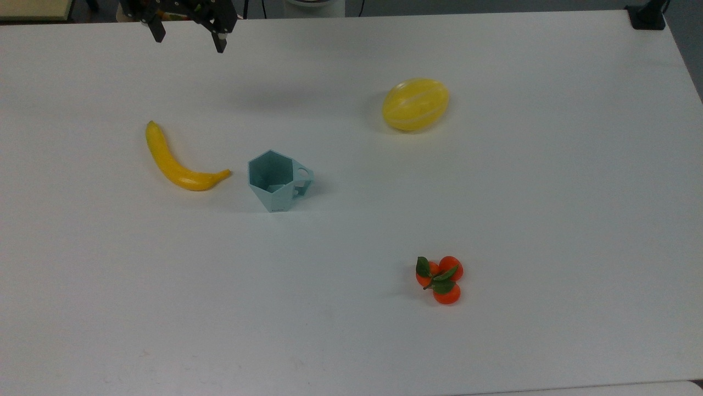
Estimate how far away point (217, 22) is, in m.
0.658
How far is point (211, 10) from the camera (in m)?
0.652
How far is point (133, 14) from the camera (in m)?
0.662
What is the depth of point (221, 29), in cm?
66.0
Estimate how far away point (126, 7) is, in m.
0.653
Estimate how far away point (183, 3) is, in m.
0.621
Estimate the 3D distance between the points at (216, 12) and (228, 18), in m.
0.030
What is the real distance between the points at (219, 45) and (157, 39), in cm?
9.5
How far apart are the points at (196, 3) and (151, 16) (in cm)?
7.6
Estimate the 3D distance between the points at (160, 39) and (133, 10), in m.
0.056
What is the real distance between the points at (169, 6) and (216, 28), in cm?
6.3
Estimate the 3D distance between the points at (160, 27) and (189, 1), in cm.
10.1
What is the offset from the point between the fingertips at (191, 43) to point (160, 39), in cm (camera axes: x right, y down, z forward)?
-4.4, -0.4, -0.4
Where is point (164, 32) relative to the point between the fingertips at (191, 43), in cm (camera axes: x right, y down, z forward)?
-4.1, -1.7, 0.3
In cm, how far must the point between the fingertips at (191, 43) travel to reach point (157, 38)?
4.6
